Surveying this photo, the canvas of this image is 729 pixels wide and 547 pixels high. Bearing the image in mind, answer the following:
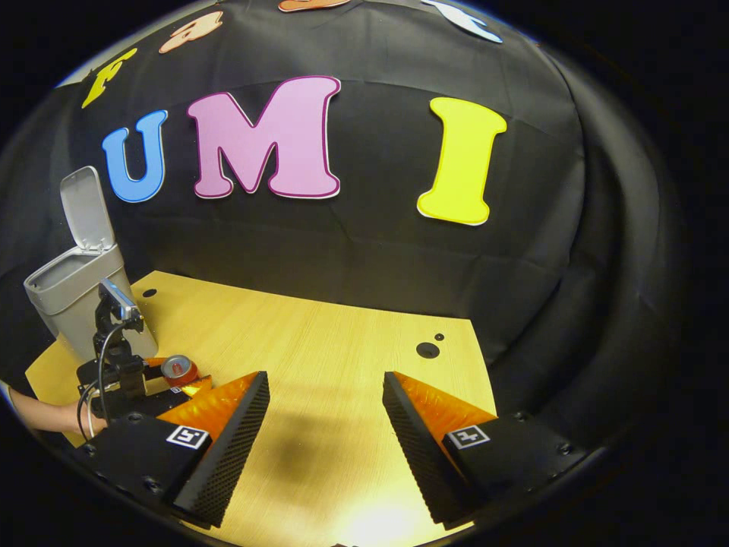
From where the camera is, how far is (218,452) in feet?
0.164

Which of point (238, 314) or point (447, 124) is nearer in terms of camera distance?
point (447, 124)

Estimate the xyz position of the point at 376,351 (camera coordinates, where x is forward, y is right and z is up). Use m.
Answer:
(0.502, 0.030, -0.190)

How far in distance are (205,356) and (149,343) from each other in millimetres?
136

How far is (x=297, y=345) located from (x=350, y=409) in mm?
200

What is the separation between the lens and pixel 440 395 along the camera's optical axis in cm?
11.0

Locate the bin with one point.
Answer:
(74, 292)

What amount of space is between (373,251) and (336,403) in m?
0.356

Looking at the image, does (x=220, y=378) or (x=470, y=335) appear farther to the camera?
(x=470, y=335)

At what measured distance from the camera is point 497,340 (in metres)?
0.663

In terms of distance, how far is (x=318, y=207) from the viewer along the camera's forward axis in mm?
468

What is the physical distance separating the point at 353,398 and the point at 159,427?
390 millimetres

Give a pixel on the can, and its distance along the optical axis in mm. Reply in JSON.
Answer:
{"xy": [178, 368], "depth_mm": 252}

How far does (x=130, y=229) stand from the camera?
48.1 centimetres

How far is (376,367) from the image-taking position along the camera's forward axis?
461 mm

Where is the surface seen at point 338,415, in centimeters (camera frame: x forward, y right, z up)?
(34.3, -3.3, -27.1)

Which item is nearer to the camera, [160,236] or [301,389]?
[301,389]

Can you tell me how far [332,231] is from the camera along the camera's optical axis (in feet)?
1.648

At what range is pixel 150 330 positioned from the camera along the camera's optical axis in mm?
407
